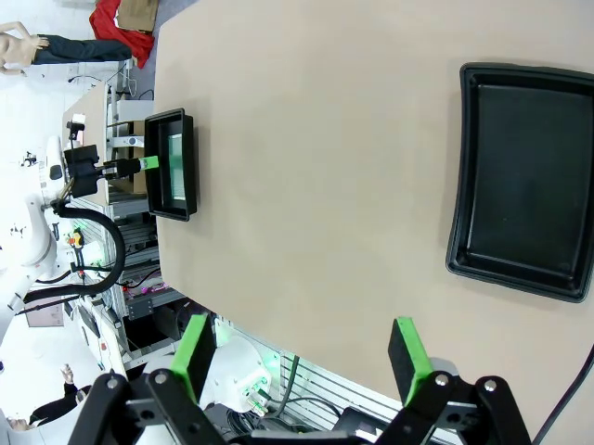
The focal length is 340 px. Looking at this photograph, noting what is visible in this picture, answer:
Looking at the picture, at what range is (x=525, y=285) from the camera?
0.24m

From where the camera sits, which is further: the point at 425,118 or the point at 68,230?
the point at 68,230

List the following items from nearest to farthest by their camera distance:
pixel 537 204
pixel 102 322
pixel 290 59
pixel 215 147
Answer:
pixel 537 204, pixel 290 59, pixel 215 147, pixel 102 322

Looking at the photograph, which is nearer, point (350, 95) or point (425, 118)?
point (425, 118)

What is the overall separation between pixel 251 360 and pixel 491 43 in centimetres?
75.3

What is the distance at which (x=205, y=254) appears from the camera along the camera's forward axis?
588 millimetres

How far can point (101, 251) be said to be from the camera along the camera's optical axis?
4.815 ft

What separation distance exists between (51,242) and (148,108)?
78.10 inches

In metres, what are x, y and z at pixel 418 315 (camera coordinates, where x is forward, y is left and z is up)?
(0.343, -0.134, -0.094)

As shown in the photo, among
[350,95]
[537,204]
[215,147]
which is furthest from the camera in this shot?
[215,147]

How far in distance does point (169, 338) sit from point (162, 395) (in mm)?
2724

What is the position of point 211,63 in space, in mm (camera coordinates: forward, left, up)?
(498, 145, 283)

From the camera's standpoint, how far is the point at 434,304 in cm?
32.8

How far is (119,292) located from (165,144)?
1232 millimetres

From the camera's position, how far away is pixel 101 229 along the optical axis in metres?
1.45

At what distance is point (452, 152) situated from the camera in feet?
0.96

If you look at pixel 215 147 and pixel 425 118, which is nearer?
pixel 425 118

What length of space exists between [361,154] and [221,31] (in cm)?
33.5

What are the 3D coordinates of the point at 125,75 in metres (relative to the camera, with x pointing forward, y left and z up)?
(2.690, 1.670, 1.520)

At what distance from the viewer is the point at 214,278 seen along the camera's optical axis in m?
0.58

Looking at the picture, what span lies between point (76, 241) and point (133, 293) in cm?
50.0

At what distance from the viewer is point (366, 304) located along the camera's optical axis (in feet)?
1.26

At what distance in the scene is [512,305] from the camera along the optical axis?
0.27 metres
